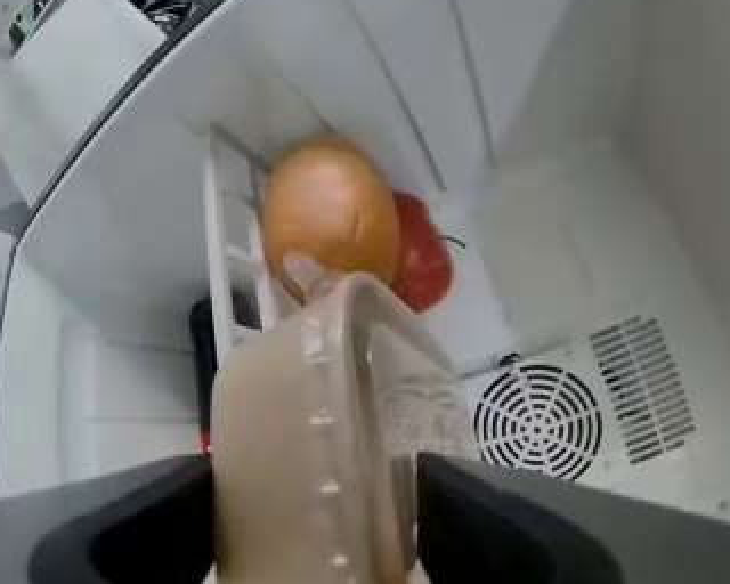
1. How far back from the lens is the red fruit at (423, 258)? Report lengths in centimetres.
19.4
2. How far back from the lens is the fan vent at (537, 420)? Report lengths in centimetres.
20.0
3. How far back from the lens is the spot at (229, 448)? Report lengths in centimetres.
7.7
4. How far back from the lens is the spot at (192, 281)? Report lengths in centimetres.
24.3
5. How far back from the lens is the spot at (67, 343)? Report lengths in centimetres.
19.4
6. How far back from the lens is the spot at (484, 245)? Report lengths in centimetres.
24.4
